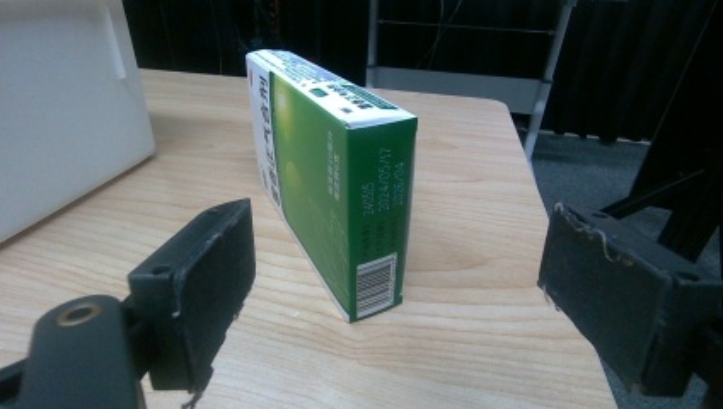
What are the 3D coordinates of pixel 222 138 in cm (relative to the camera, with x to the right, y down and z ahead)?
(-12.7, -6.1, 34.0)

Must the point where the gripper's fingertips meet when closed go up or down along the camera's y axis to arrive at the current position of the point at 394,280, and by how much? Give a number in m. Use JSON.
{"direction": "down", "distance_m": 0.024}

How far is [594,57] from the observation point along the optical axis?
67.29 inches

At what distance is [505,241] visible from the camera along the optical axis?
0.218 meters

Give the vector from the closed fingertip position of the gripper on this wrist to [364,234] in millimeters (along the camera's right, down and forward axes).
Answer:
(-7, 3, 28)

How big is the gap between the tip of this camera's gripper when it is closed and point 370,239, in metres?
0.032

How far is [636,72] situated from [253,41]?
183.6cm

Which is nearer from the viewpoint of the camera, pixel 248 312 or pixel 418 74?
pixel 248 312

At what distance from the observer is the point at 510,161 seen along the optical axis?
0.317 metres

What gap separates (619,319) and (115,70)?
302mm

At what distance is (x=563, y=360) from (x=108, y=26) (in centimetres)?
31.6

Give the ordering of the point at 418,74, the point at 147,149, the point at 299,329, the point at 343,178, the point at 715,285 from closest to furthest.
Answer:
the point at 715,285 < the point at 343,178 < the point at 299,329 < the point at 147,149 < the point at 418,74

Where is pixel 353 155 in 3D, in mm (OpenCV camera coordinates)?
(-2, -16, 121)

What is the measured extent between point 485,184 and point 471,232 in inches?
2.62

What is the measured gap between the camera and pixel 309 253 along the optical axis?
191mm

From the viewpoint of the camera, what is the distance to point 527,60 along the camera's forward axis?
1.722 meters

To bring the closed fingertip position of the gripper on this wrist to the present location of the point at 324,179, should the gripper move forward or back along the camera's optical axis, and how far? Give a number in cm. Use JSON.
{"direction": "forward", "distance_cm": 3.2}

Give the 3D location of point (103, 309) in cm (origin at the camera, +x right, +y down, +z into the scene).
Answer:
(-4.3, 1.7, 6.1)

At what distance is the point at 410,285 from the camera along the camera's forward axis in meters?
0.184

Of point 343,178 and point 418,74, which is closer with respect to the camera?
point 343,178

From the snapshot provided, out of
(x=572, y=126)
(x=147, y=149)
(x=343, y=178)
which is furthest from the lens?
(x=572, y=126)

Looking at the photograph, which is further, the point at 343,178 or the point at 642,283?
the point at 343,178

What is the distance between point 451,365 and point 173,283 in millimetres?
118

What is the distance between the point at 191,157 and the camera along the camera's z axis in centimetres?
30.3

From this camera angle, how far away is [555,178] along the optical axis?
1619 millimetres

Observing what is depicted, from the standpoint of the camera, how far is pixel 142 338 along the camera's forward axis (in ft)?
0.211
